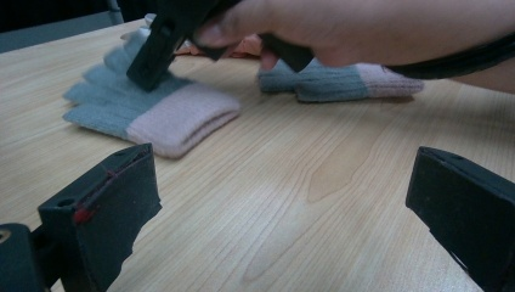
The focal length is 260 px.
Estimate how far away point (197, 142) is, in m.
0.20
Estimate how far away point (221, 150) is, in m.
0.20
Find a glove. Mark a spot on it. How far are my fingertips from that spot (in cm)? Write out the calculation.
Where the fingertips would meet: pixel (280, 163), depth ≈ 11.4 cm
Glove: pixel (322, 84), depth ≈ 25.4 cm
Forward = object depth - fingertip depth = 25.4 - 11.4 = 14.0 cm
Right of the fingertips ≈ 5.3 cm
Down from the fingertips ≈ -6.7 cm
Straight-line distance = sqrt(forward^2 + right^2 + down^2) = sqrt(14.0^2 + 5.3^2 + (-6.7)^2) = 16.4 cm
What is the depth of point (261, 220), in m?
0.15
